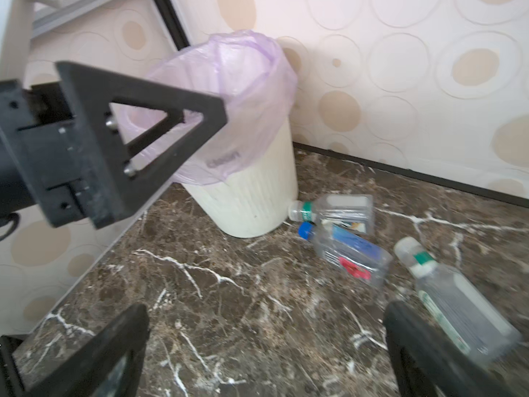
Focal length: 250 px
To pick up the white-capped bottle near <483, 335>, how wide is it across? Roughly is fine. 0.07 metres.
Estimate how far from the lens the white-capped bottle near <483, 335> is. Roughly is fine. 0.29 metres.
